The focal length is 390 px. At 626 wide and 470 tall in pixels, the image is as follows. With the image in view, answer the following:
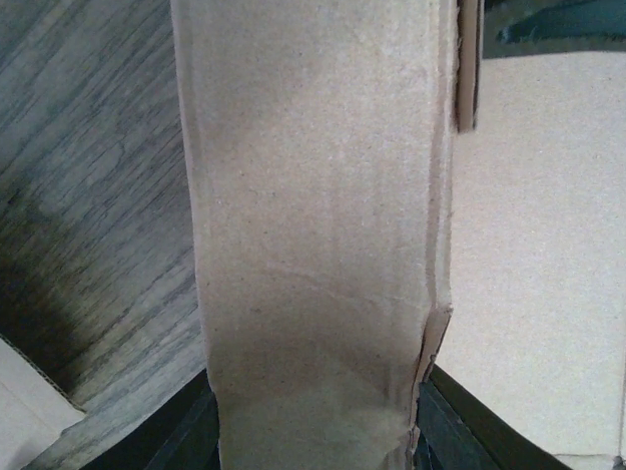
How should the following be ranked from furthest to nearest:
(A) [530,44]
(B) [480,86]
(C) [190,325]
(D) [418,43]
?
(C) [190,325] > (B) [480,86] > (A) [530,44] > (D) [418,43]

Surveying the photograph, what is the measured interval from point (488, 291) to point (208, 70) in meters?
0.140

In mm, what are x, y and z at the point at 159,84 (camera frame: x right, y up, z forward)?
(-60, 58, 153)

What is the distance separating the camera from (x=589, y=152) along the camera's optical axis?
0.483 feet

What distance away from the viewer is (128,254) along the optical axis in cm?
16.7

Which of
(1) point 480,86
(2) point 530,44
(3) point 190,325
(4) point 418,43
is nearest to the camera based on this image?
(4) point 418,43

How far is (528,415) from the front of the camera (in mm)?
169

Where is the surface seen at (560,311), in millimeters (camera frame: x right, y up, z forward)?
(103, -32, 160)

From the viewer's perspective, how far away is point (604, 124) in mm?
145

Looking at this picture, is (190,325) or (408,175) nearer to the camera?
(408,175)

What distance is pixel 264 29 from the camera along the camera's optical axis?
0.063 metres

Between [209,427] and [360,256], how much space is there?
44 millimetres

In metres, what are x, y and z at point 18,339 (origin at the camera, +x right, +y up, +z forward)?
(-0.135, -0.048, 0.179)

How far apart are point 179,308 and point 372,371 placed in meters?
0.116

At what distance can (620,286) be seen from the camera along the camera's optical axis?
0.511ft

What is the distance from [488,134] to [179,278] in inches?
5.41

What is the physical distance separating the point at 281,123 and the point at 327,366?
0.151ft

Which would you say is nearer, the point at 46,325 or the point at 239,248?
the point at 239,248

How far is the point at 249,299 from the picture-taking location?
0.072 meters

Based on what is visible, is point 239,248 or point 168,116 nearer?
point 239,248

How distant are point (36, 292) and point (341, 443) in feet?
0.524

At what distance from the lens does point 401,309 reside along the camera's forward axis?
0.074m

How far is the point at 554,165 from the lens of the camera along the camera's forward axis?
0.489ft
